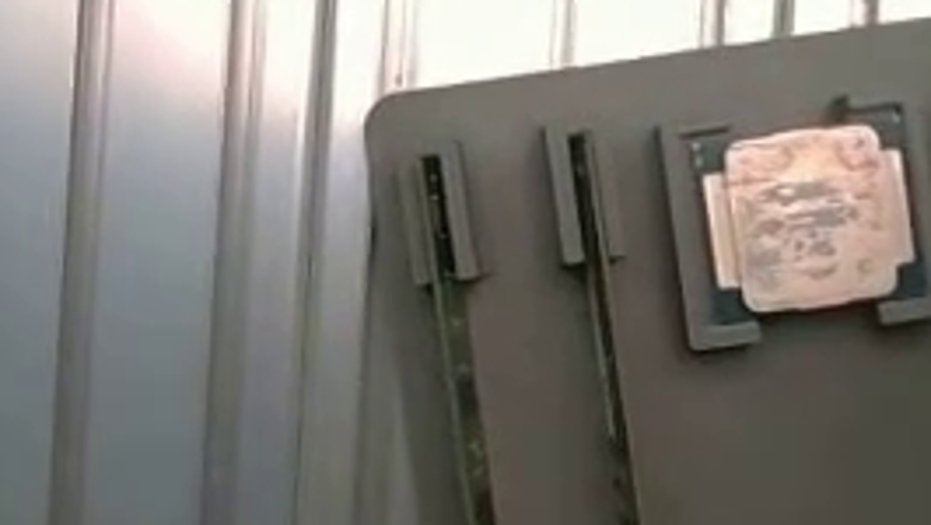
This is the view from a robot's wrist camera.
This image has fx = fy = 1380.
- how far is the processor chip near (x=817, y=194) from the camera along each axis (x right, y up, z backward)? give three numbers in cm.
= (7.4, 1.9, -33.6)
